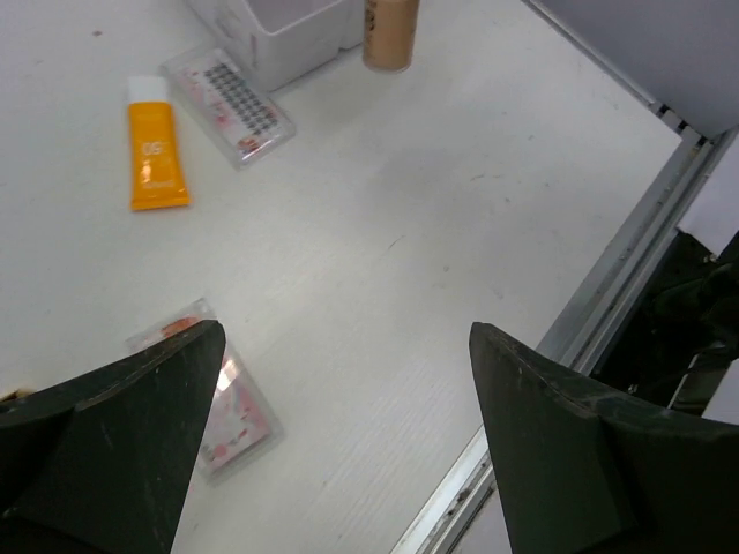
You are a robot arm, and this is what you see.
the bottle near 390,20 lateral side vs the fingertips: Right.
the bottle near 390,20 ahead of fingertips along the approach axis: 23 centimetres.
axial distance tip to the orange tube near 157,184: 21 centimetres.
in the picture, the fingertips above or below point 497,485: Above.
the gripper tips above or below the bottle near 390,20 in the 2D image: Below.
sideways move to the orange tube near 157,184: Left by 16 centimetres.
